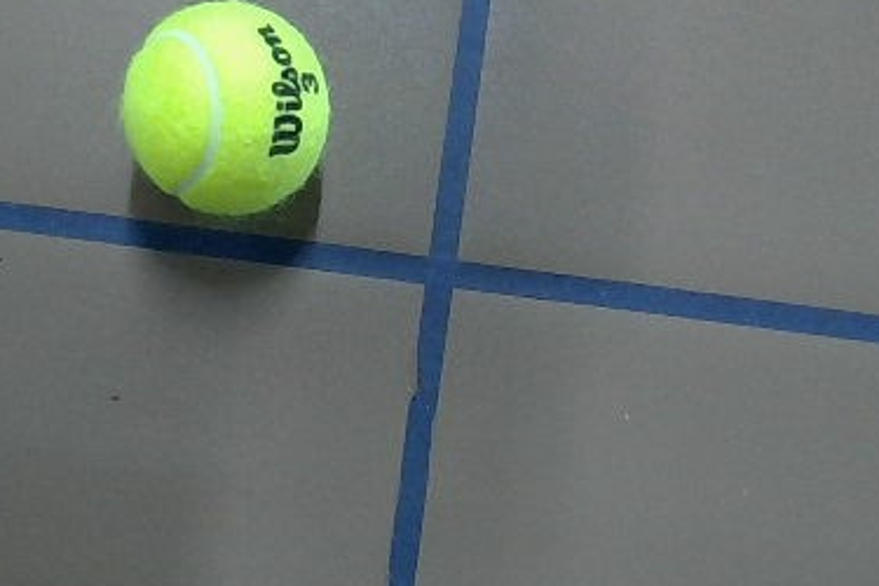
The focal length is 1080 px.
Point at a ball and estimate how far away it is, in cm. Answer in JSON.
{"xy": [226, 111], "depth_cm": 32.7}
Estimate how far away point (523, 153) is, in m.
0.391
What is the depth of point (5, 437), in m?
0.386
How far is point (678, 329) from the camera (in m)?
0.388
